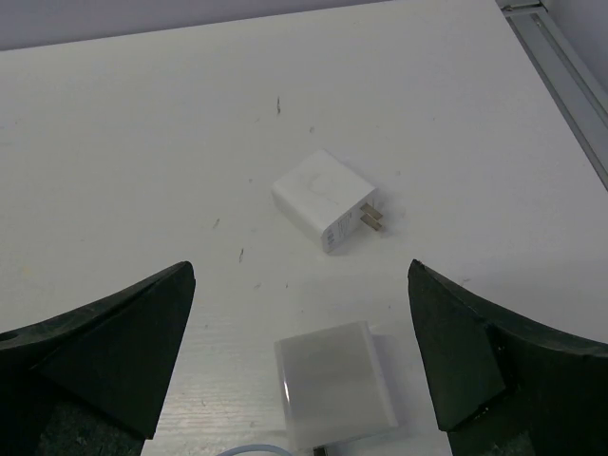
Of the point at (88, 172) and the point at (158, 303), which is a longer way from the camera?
point at (88, 172)
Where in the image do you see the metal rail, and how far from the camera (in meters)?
(560, 66), 0.36 m
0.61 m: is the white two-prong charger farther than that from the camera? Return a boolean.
false
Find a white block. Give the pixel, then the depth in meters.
(335, 382), 0.19 m
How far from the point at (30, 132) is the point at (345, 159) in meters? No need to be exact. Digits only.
0.32
